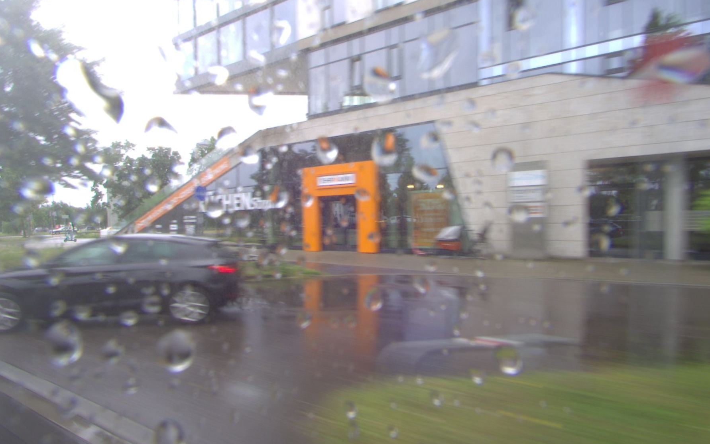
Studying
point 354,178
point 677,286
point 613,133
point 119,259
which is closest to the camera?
point 119,259

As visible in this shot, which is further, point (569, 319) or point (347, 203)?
point (347, 203)

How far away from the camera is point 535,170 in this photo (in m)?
14.0

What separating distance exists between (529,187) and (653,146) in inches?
150

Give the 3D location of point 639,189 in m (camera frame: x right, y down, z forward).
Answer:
(10.22, -1.12, 14.40)

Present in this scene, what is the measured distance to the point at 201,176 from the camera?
976 inches

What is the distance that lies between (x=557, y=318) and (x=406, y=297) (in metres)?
8.62

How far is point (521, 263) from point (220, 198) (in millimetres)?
17361

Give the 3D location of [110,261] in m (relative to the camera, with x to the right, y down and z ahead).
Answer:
(-3.89, 0.60, 6.11)

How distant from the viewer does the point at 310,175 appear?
19528 mm

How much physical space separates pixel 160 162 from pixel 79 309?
69.5 meters

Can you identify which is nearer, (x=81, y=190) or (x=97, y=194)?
(x=81, y=190)

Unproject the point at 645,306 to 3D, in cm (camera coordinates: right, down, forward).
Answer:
(542, 152, 743)

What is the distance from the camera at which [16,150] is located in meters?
12.2

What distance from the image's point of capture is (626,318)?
6650 mm

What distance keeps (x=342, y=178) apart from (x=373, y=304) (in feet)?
19.1

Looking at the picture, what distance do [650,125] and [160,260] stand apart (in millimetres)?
14794

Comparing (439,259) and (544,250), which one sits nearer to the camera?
(544,250)

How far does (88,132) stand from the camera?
14493 mm

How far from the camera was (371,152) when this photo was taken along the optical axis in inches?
1239

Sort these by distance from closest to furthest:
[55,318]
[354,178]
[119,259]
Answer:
[119,259] < [55,318] < [354,178]

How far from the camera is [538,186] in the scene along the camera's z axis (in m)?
14.0

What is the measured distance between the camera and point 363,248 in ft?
58.9
